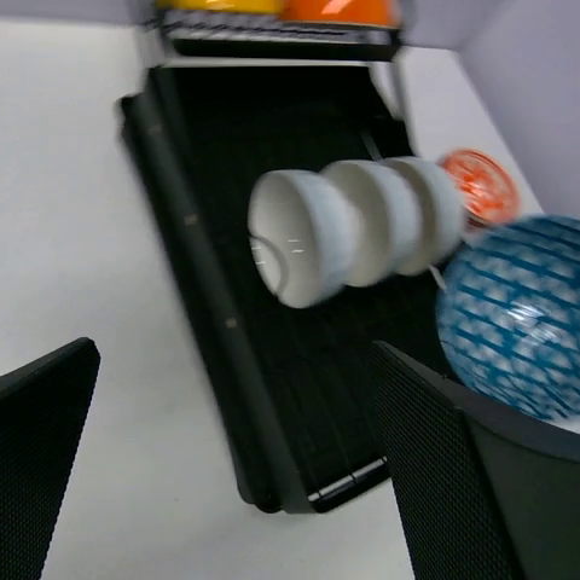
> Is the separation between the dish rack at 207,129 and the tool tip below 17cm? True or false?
false
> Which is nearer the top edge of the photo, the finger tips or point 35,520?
The finger tips are nearer the top of the photo than point 35,520.
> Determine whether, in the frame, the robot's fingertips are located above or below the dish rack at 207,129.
The robot's fingertips appear below the dish rack at 207,129 in the frame.
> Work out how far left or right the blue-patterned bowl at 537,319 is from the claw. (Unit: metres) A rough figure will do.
0.16m right to line up with the blue-patterned bowl at 537,319.
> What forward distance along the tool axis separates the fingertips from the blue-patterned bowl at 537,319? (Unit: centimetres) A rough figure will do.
Approximately 7cm.
